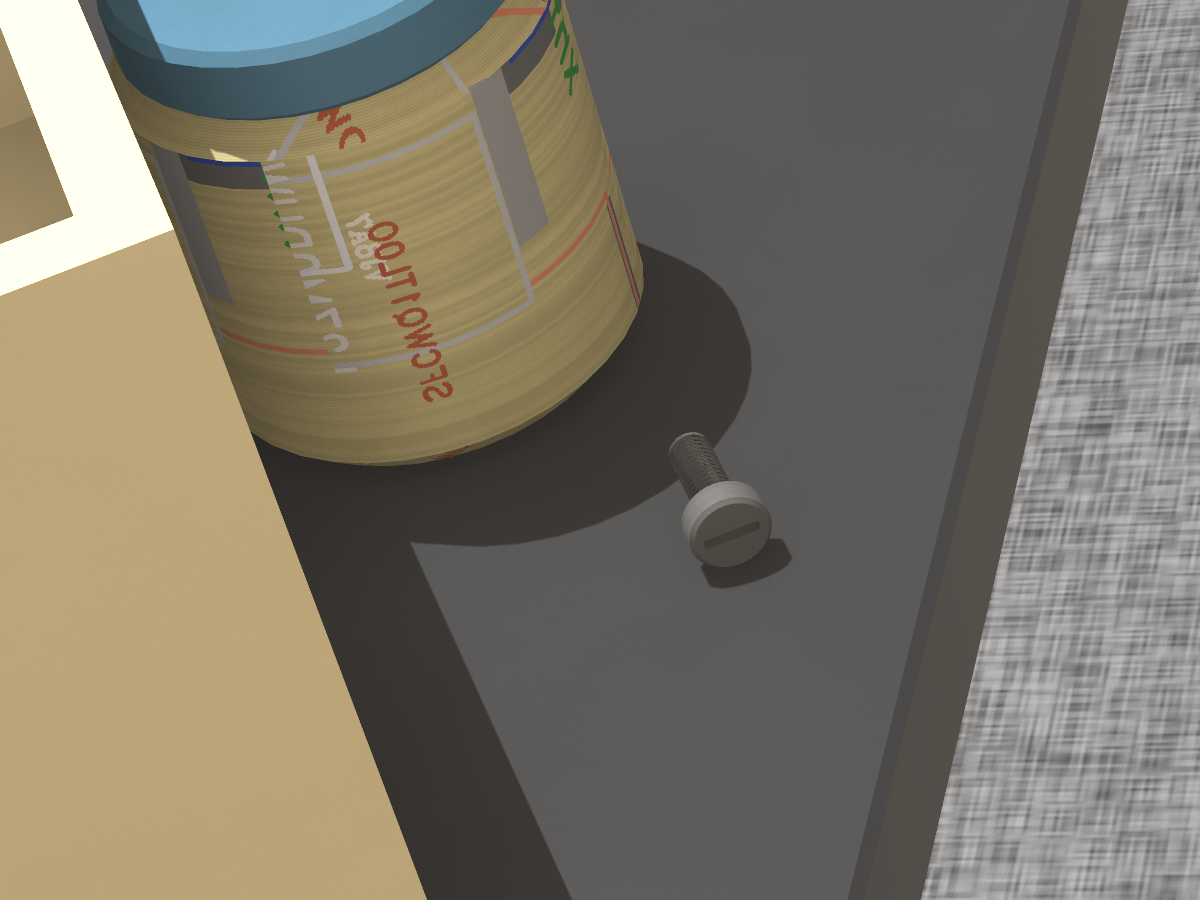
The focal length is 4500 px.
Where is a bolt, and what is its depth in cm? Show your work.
Pixel: (717, 506)
Edges: (683, 513), (744, 483)
Span in pixels = sqrt((744 - 683)**2 + (513 - 483)**2) = 68 px
Physical span ~ 1.2 cm
Depth = focal length * physical span / span in pixels = 4500 * 1.2 / 68 = 79.4 cm
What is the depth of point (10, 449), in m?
0.53
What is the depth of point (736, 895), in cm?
73.1
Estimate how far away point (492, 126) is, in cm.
79.7
